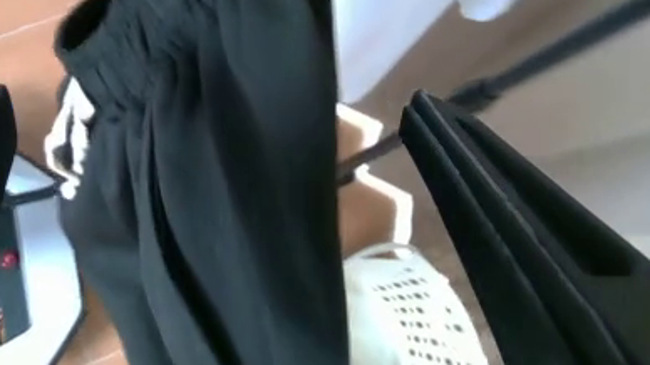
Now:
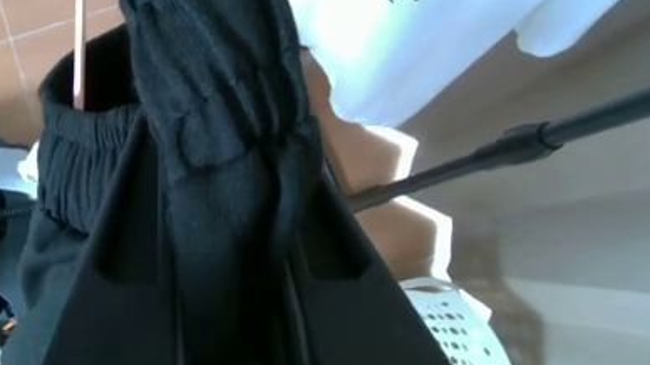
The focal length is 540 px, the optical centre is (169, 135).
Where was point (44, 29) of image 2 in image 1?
[12, 32]
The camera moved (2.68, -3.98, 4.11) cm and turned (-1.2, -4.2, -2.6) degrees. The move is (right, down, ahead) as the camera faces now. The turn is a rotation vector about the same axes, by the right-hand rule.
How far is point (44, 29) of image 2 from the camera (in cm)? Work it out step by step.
Same point in image 1: (12, 32)
Lens distortion: small
Without the rotation = (12, 32) rotated by (1.2, 4.2, 2.6) degrees = (59, 16)
Shift in x = 59 − 44 = 15 px
Pixels from centre = 59 − 169 = -110 px
Depth = (focal length × move right − pixels from centre × move ahead) ÷ shift = (540 × 2.68 − (-110) × 4.11) ÷ 15 = (1447.2 − (-452.1)) ÷ 15 = 1899.3 ÷ 15 = 126.6 cm
